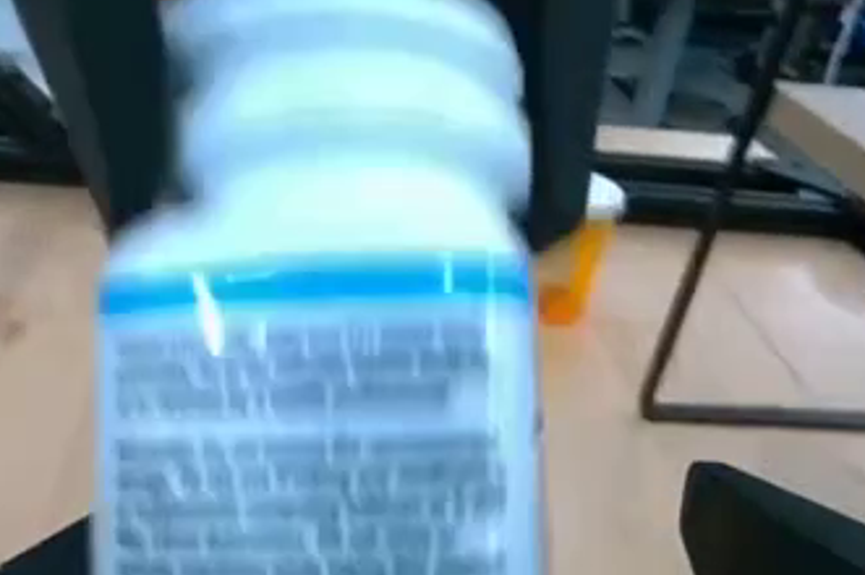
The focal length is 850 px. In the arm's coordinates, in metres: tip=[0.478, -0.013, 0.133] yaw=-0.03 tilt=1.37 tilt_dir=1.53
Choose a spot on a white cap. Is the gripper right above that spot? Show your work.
White cap: pixel (312, 1)
Where the gripper would land: (446, 495)
Offset right in the picture ≈ -0.020 m
Offset up in the picture ≈ 0.000 m
Picture right, in the arm's axes = (cos(yaw), sin(yaw)) = (cos(-0.03), sin(-0.03)) = (1.000, -0.030)
Picture up, in the arm's axes = (-sin(yaw), cos(yaw)) = (0.030, 1.000)
Move = offset right × picture right + offset up × picture up = -0.020 × (1.000, -0.030) + 0.000 × (0.030, 1.000) = (-0.020, 0.001) m
Goal = tip + move = (0.478, -0.013) + (-0.020, 0.001) = (0.458, -0.012) m
Distance to move = √((-0.020)² + 0.001²) = 0.02002 m
Lined up (within 0.02 m)? 0.02002 ≥ 0.02, so no
